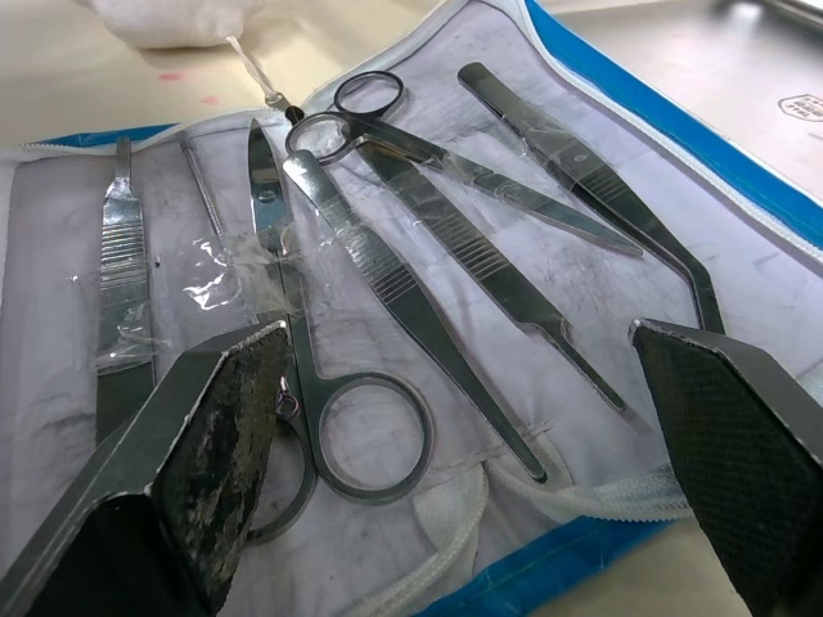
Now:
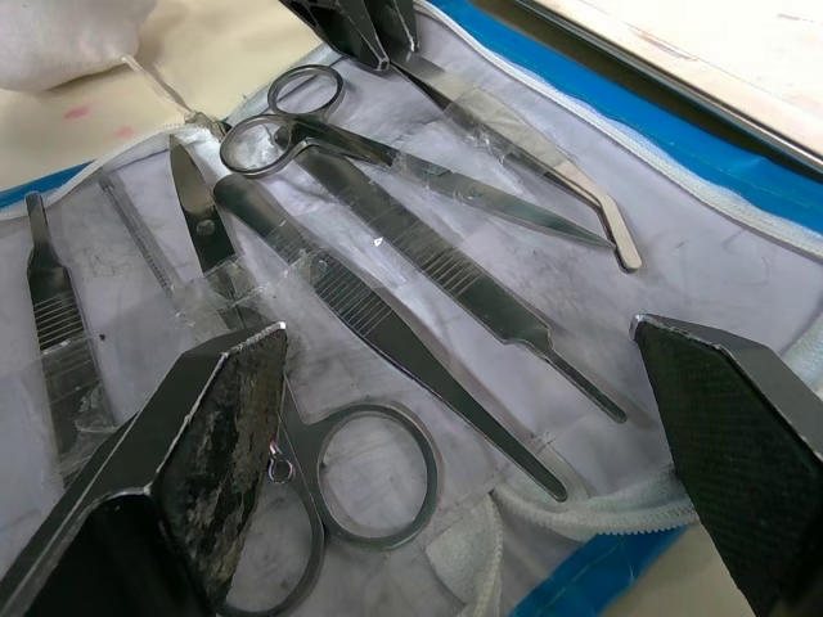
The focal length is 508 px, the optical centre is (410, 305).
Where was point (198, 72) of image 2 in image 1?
[288, 67]
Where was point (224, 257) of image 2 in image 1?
[278, 221]
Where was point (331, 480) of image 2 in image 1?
[336, 423]
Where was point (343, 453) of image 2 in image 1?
[353, 402]
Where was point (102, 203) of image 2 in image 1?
[179, 160]
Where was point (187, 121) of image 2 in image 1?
[267, 102]
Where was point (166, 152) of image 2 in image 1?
[245, 129]
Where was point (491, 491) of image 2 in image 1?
[484, 461]
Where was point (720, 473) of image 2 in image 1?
on the gripper
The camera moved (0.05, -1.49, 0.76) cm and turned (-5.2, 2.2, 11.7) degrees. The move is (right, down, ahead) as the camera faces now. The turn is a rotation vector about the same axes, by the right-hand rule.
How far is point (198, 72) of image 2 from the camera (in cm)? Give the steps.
In image 1: (288, 67)
Lens distortion: small
With the camera's turn undone = (288, 67) rotated by (5.2, -2.2, -11.7) degrees = (208, 39)
Disparity in y = 39 − 72 = -33 px
Pixels from centre = 39 − 305 = -266 px
Depth = (focal length × move down − pixels from centre × move ahead) / disparity = (508 × (-1.49) − (-266) × 0.76) / (-33) = (-756.92 − (-202.16)) / (-33) = -554.76 / (-33) = 16.8 cm
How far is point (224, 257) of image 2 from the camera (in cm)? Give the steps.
In image 1: (278, 221)
Lens distortion: small
With the camera's turn undone = (278, 221) rotated by (5.2, -2.2, -11.7) degrees = (235, 203)
Disparity in y = 203 − 257 = -54 px
Pixels from centre = 203 − 305 = -102 px
Depth = (focal length × move down − pixels from centre × move ahead) / disparity = (508 × (-1.49) − (-102) × 0.76) / (-54) = (-756.92 − (-77.52)) / (-54) = -679.4 / (-54) = 12.6 cm
